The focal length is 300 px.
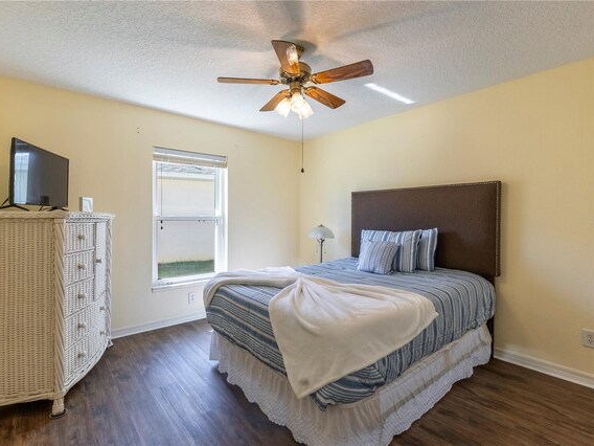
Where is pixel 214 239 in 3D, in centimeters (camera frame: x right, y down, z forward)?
(-106, 21, 383)

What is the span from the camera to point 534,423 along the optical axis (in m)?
1.80

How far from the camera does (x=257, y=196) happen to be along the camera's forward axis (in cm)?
412

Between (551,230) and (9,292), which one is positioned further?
(551,230)

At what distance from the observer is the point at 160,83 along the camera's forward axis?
2588 mm

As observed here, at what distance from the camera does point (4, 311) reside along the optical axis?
1828mm

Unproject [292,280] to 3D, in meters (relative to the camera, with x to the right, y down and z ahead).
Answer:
(-0.04, 0.41, 2.14)

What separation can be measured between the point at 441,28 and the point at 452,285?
1714 mm

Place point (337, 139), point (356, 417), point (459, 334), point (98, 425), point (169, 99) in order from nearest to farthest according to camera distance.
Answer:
point (356, 417), point (98, 425), point (459, 334), point (169, 99), point (337, 139)

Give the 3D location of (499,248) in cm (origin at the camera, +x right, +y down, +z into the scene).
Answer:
(175, 22, 260)

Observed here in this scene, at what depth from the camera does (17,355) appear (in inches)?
72.7

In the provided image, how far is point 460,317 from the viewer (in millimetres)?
2115

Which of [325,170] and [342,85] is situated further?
[325,170]

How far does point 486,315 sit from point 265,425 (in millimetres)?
1942

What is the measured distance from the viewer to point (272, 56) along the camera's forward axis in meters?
2.15

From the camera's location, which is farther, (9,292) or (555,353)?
(555,353)

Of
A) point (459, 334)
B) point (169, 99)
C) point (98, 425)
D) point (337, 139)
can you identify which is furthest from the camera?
point (337, 139)

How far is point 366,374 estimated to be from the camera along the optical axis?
1.40 meters

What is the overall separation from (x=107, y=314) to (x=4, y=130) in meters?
1.76

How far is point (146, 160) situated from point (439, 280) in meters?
3.07

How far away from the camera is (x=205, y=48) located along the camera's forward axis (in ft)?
6.78

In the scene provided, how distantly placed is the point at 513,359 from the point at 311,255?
8.60 feet

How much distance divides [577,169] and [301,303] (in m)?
2.32
